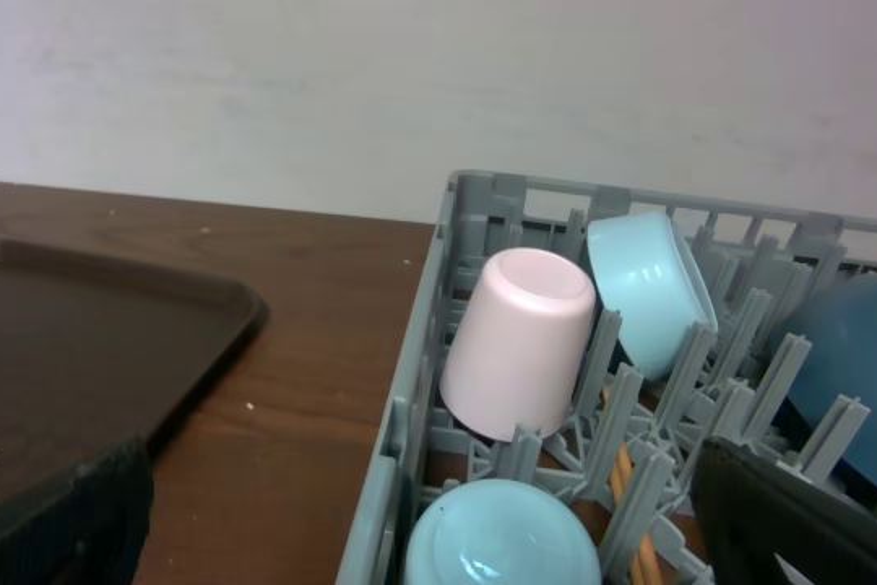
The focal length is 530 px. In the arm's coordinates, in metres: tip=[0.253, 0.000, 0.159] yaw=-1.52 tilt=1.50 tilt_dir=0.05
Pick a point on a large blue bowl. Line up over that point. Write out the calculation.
Large blue bowl: at (874, 324)
Spot straight below the gripper: below the image
Gap right in the image ≈ 0.259 m
Gap up in the image ≈ 0.190 m
Image right, in the arm's axes = (cos(yaw), sin(yaw)) = (cos(-1.52), sin(-1.52)) = (0.051, -0.999)
Image up, in the arm's axes = (-sin(yaw), cos(yaw)) = (0.999, 0.051)
Move = gap right · image right + gap up · image up = 0.259 · (0.051, -0.999) + 0.190 · (0.999, 0.051) = (0.203, -0.249) m
Goal = tip + move = (0.253, 0.000) + (0.203, -0.249) = (0.456, -0.249) m
Distance to move = √(0.203² + (-0.249)²) = 0.321 m
Already lined up (within 0.02 m)? 0.321 ≥ 0.02, so no
